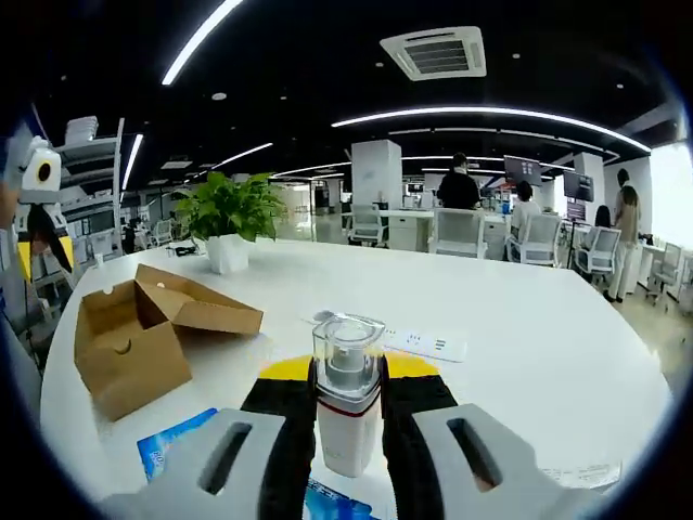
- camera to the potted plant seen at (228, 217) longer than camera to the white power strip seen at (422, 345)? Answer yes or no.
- yes
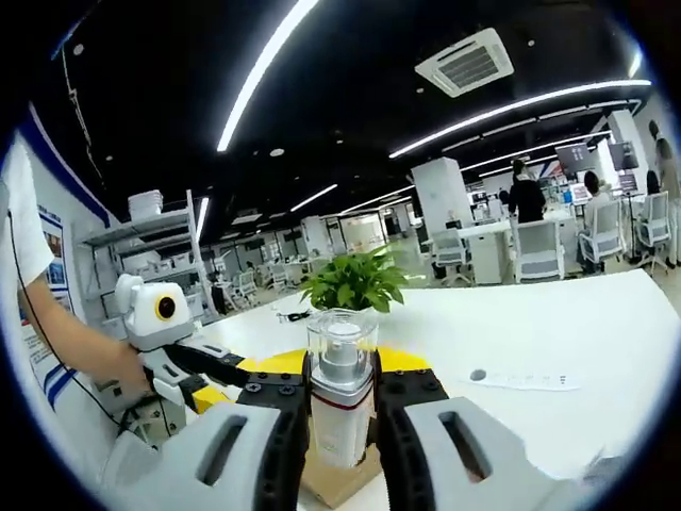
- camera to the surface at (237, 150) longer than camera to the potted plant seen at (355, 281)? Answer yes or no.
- yes
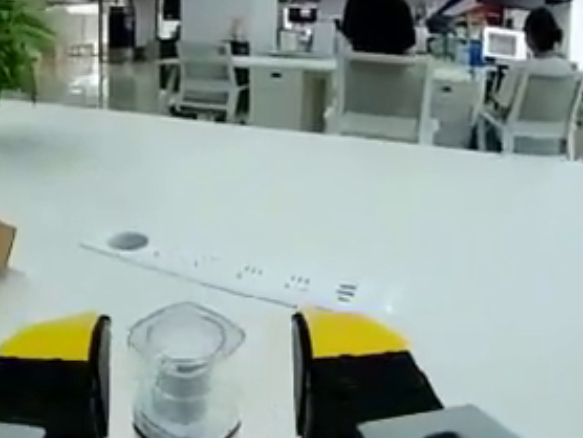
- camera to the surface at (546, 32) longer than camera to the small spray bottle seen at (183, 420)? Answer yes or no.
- yes
